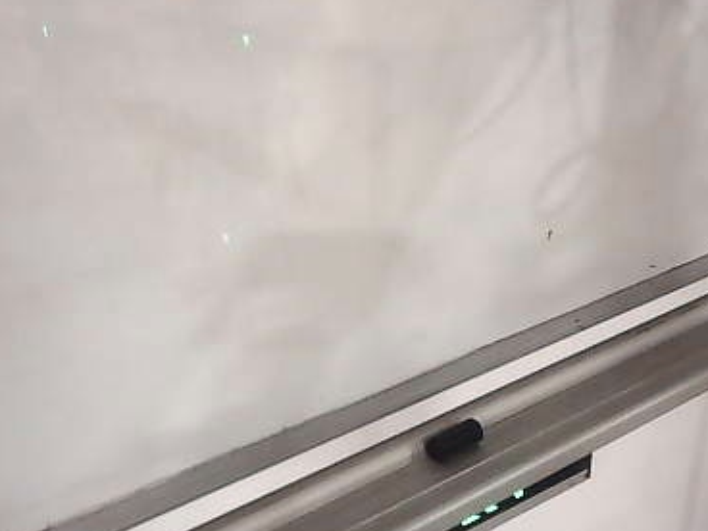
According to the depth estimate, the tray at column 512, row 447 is 0.514 m from the camera.
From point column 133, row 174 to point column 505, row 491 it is 0.280 m.
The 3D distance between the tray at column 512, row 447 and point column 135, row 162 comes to 0.283 m.
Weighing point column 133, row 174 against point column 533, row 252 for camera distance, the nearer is point column 133, row 174.
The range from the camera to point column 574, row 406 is 0.550 m.
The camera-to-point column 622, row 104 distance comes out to 0.539 m.
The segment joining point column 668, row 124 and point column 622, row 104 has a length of 0.055 m.
